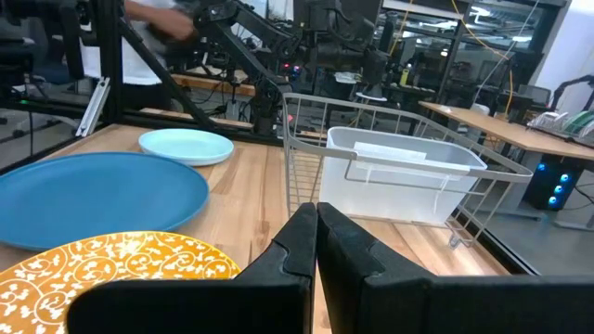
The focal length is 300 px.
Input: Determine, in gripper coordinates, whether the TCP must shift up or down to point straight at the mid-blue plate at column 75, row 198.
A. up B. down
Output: B
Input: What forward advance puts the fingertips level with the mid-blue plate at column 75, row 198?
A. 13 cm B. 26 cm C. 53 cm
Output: B
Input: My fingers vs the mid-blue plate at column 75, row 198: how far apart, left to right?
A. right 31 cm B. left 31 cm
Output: B
